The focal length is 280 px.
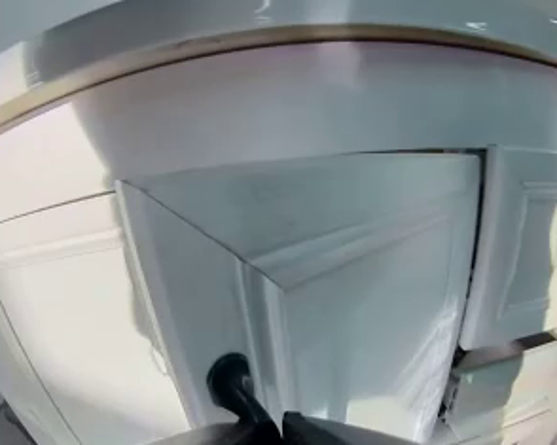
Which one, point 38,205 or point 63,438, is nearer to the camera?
point 38,205

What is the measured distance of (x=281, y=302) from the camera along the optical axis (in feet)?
0.80

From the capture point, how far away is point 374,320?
0.856ft

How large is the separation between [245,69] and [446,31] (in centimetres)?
16.0

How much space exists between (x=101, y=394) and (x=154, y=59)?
365 millimetres

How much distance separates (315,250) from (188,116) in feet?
0.49

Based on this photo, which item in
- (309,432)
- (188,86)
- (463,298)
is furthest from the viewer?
(463,298)

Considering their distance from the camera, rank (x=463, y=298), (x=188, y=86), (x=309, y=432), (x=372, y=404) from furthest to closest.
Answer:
1. (x=372, y=404)
2. (x=463, y=298)
3. (x=188, y=86)
4. (x=309, y=432)

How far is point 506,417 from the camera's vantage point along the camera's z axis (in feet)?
1.04

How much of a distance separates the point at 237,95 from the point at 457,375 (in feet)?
1.32

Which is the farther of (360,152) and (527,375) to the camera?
(527,375)

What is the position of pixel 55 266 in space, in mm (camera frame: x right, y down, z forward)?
(-225, 36, 244)

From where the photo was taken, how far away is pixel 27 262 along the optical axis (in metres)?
0.24

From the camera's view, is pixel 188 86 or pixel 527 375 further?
pixel 527 375

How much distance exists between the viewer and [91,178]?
0.23 m

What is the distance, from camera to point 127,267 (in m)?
0.25

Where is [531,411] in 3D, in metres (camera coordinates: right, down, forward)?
(0.428, 0.295, 0.316)

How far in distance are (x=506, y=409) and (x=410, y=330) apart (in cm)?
28.2

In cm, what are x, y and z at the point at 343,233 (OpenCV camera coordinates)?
(5.6, 0.9, 24.1)

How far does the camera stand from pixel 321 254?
244 mm

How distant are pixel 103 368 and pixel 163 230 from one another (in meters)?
0.19

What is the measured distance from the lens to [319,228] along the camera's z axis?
0.24 m

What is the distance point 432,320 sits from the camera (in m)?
0.26
